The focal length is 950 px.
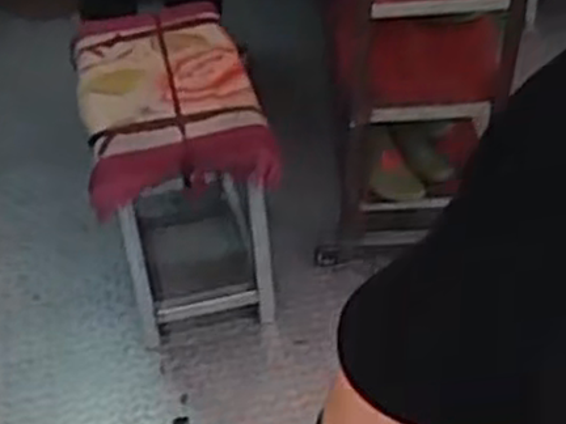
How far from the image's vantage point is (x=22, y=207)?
2344 mm

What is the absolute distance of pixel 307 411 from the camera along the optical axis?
1736mm

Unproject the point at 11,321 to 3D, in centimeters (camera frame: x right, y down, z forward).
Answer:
(-57.3, 23.2, 198.0)

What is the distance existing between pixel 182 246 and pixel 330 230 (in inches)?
12.95

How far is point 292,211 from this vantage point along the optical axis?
1920mm

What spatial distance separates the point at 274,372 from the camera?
180.5 centimetres

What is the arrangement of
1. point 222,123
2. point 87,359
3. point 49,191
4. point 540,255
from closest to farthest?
point 540,255 → point 222,123 → point 87,359 → point 49,191

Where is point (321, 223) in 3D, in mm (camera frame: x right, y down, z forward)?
(77, 22, 1960)

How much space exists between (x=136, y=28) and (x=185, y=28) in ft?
0.323

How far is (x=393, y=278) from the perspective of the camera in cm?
37.7

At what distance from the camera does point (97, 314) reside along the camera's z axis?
6.563ft

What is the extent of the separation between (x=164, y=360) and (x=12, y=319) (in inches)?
14.17

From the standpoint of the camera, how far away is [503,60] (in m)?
1.744

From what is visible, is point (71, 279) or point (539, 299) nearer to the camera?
point (539, 299)

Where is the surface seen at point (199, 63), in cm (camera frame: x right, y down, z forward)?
(-15.4, -27.7, 176.1)

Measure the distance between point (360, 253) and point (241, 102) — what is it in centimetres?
50.2

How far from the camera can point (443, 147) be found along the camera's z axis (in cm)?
192.8

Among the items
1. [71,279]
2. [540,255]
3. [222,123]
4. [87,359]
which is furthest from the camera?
[71,279]

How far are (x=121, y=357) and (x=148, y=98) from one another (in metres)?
0.544

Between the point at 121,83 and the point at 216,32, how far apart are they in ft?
0.796

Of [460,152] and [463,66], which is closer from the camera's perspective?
[463,66]

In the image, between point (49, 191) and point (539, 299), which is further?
point (49, 191)

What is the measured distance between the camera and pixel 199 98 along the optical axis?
166.7 centimetres
